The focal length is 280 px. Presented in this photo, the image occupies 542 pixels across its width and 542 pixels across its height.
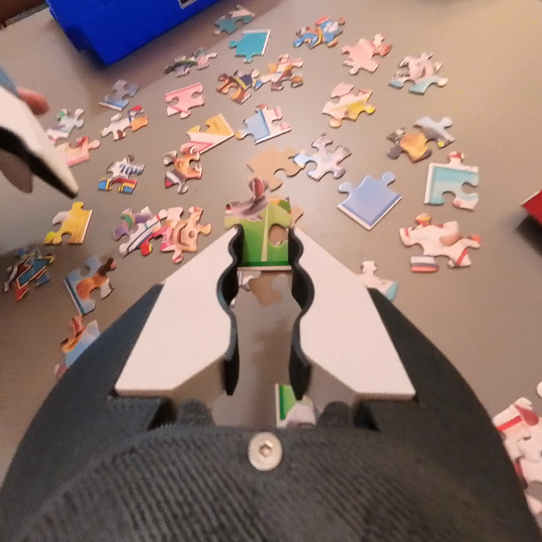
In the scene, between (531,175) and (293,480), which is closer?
(293,480)

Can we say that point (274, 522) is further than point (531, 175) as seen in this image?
No

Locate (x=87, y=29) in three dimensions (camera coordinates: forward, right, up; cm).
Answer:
(28.9, -20.0, 26.2)

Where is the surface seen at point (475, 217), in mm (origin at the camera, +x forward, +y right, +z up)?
(204, 146, 39)

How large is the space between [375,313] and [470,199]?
18.1cm

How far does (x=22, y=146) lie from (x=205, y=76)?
224 millimetres

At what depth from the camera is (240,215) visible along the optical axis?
0.156m

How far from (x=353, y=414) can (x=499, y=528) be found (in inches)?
1.07

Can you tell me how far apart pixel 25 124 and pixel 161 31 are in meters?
0.289

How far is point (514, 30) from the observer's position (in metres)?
0.252

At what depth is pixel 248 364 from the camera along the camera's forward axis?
0.647 feet

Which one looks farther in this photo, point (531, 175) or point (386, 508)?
point (531, 175)

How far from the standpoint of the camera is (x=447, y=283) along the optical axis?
0.193m

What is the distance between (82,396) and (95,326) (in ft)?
0.616

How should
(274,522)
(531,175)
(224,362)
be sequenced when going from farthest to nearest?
(531,175) → (224,362) → (274,522)

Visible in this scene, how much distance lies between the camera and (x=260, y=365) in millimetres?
196

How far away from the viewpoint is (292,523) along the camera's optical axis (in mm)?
44

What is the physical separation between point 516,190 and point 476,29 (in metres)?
0.179

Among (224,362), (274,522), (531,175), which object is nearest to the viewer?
(274,522)

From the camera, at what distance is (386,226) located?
0.213m

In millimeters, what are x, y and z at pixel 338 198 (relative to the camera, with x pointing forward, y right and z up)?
(227, 54, 59)

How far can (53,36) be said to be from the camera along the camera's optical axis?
1.221ft

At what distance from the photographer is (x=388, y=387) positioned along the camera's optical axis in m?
0.066
